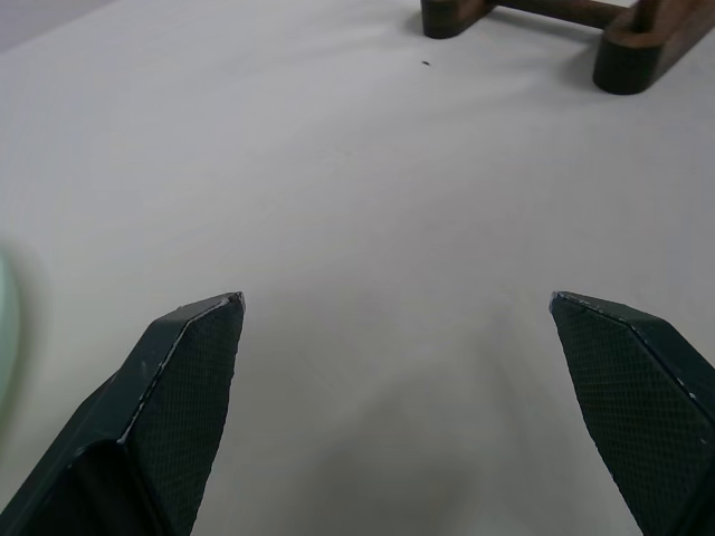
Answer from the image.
Guess how far point x=404, y=518 is from the lens.
1) 5 centimeters
2) 9 centimeters
2) 9 centimeters
point x=575, y=49 vs point x=399, y=350, which is further away
1) point x=575, y=49
2) point x=399, y=350
1) point x=575, y=49
Is point x=430, y=418 nearer the camera than point x=447, y=286, or is it the reverse?
1) point x=430, y=418
2) point x=447, y=286
1) point x=430, y=418
camera to point x=456, y=305 distance pls
1) 13 centimeters
2) 41 centimeters
3) 7 centimeters
4) 23 centimeters
1) 13 centimeters
Can you measure point x=456, y=305 to point x=575, y=49?
1) 8 centimeters
2) 15 centimeters
3) 5 centimeters
4) 3 centimeters
2) 15 centimeters
